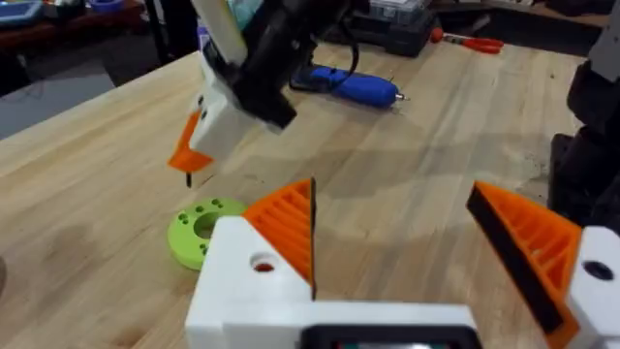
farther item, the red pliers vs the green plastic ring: The red pliers.
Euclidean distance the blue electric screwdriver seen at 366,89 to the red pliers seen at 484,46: 405 mm.
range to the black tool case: 740 mm.
